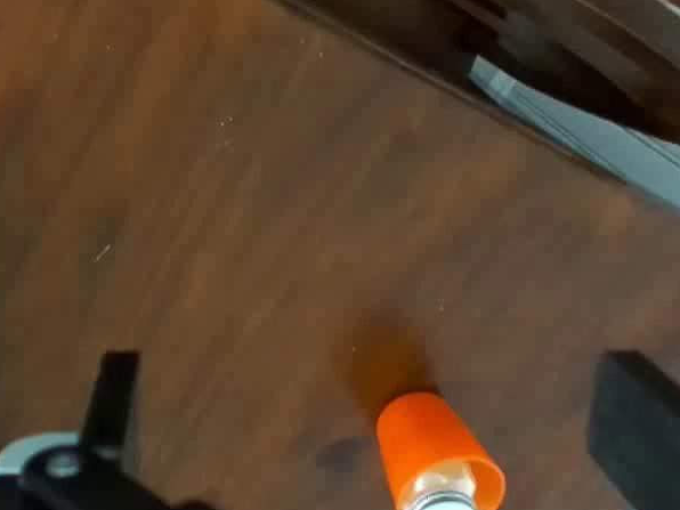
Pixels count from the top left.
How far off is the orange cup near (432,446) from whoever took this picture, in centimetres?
59.0
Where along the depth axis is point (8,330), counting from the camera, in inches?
20.8
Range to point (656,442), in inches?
5.7
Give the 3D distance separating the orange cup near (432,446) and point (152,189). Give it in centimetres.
26.2
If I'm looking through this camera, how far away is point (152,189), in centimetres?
51.0
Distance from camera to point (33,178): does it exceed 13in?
yes
